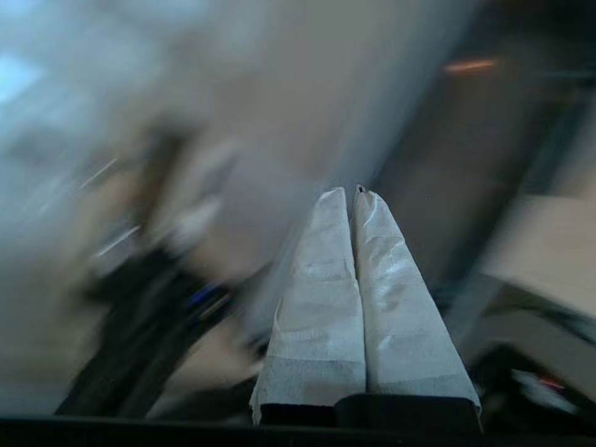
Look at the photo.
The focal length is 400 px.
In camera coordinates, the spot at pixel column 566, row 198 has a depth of 39.9 centimeters.
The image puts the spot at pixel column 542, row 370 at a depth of 88.1 centimeters.
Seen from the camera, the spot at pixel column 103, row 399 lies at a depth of 62.3 centimeters.
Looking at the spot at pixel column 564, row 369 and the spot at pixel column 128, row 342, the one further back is the spot at pixel column 564, row 369.
